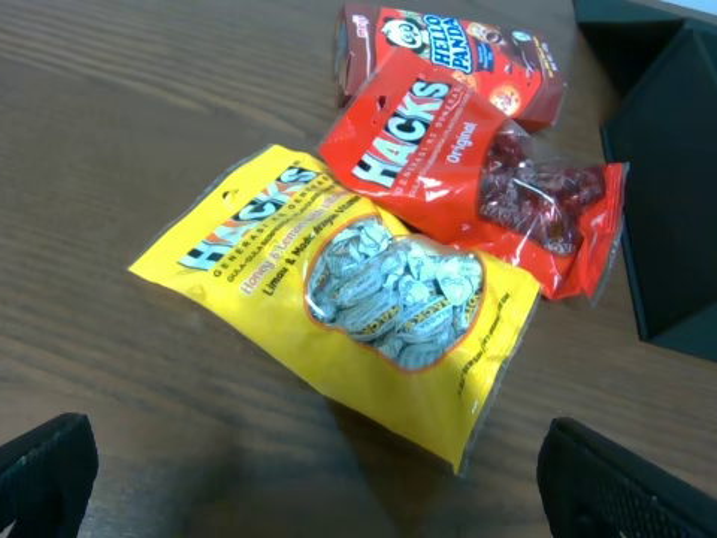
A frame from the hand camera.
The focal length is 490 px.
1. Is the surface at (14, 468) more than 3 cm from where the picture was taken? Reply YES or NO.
YES
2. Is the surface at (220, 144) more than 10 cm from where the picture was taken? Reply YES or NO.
YES
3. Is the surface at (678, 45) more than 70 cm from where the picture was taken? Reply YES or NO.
NO
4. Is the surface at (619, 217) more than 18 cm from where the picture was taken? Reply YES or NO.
YES
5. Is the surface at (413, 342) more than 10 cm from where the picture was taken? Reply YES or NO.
YES
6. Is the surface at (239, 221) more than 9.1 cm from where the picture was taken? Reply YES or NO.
YES
